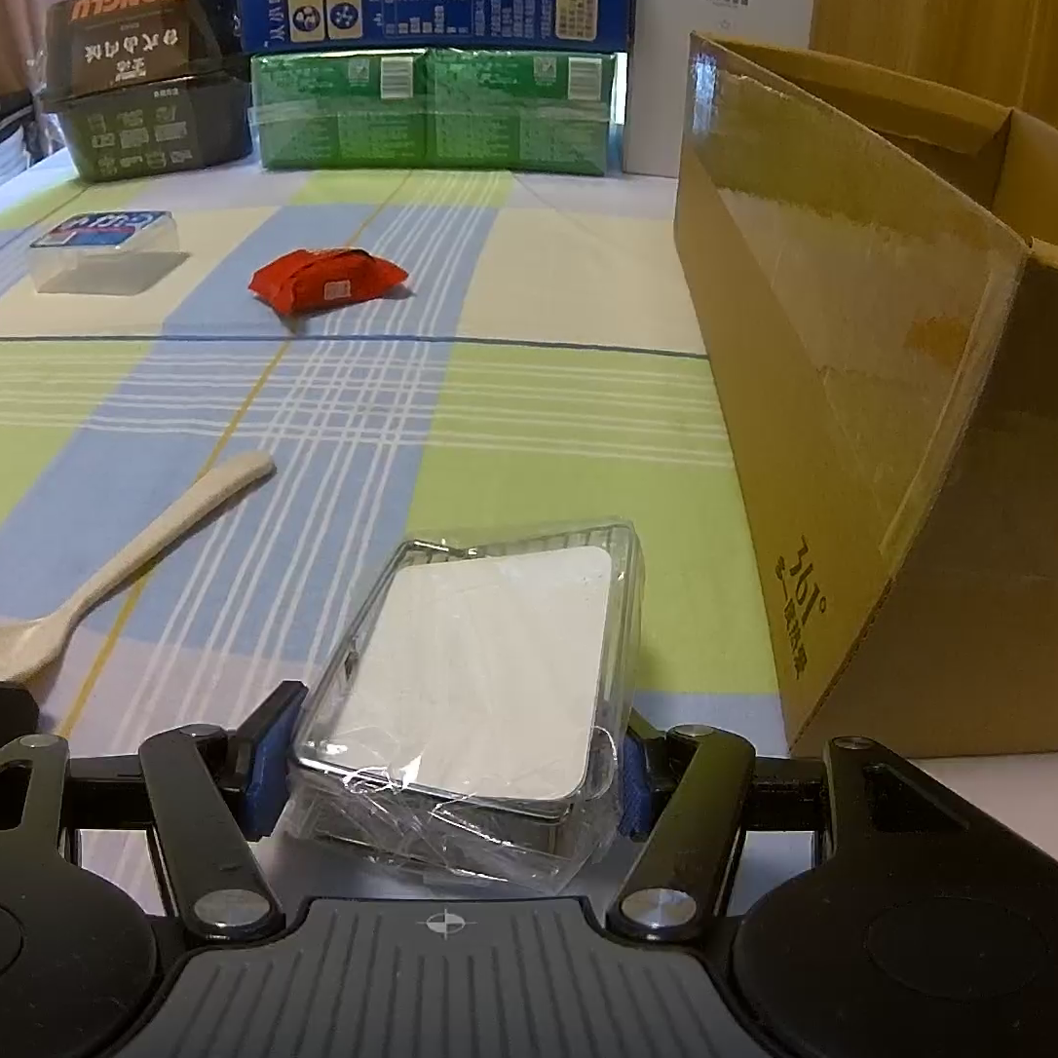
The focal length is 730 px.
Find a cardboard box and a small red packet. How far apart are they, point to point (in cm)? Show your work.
Cardboard box: pixel (968, 339), depth ≈ 8.7 cm
Small red packet: pixel (302, 282), depth ≈ 31.0 cm
Offset across the image ≈ 16.4 cm
Depth offset = 31.0 - 8.7 = 22.3 cm
Total distance = √(offset across the image² + depth offset²) = √(16.4² + 22.3²) = 27.7 cm
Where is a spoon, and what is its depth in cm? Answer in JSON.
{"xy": [10, 651], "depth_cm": 17.6}
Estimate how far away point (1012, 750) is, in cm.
14.2
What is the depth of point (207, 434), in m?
0.26
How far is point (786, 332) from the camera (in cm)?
17.9
